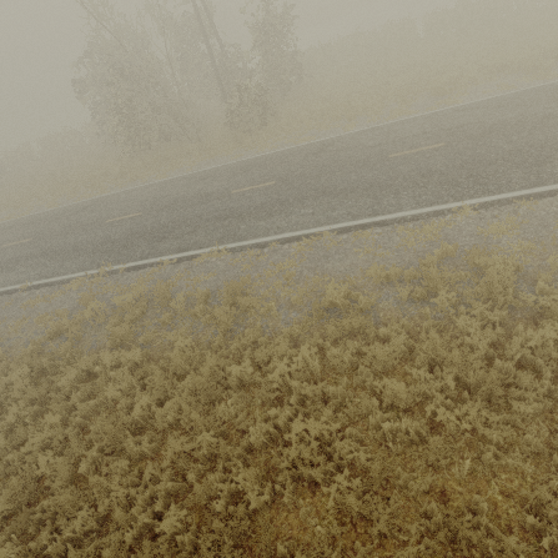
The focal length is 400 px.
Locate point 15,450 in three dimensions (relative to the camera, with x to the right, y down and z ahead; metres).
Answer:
(-5.67, 3.65, 8.50)

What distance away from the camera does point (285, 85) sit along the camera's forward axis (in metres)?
23.9

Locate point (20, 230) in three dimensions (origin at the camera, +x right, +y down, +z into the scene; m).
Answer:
(-12.91, -2.47, 19.29)

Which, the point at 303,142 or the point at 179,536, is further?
the point at 303,142

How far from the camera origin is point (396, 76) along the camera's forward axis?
20.7m

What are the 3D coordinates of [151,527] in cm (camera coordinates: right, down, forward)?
(-208, 401, 657)

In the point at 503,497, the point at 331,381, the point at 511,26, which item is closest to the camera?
the point at 503,497

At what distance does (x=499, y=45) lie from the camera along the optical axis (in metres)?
19.6

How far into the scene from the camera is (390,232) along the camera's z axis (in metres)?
10.7

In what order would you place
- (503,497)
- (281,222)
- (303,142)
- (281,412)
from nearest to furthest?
(503,497), (281,412), (281,222), (303,142)

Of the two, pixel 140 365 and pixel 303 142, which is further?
pixel 303 142

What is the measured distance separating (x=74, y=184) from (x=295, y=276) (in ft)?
60.6

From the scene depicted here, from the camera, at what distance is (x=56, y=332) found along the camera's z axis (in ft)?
37.3

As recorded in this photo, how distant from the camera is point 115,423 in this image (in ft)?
26.2

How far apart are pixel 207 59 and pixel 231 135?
25.7ft

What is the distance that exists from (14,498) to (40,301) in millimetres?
7633

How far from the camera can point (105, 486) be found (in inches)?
278

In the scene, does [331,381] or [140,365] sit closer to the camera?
[331,381]

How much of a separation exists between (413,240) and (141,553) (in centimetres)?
848

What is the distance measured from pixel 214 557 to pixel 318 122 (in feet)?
58.7

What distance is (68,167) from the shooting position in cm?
2701

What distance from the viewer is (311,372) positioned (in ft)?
26.7
